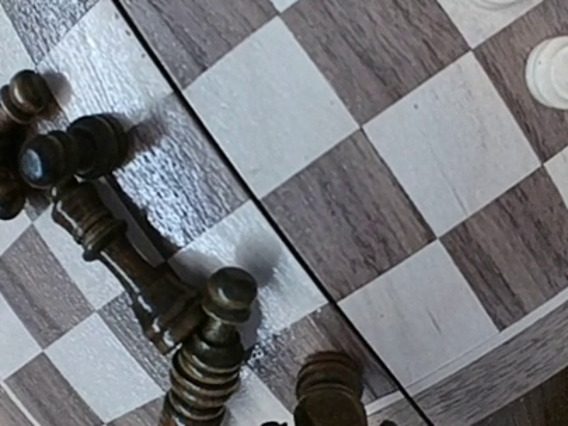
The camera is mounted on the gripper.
Report the depth value at the chessboard at (330, 121).
Answer: 0.101 meters.
Where along the depth axis is point (65, 247), counting from the camera?
Answer: 0.122 meters.
Which is at a greater distance from the camera, point (363, 386) or point (518, 80)?
Answer: Point (363, 386).
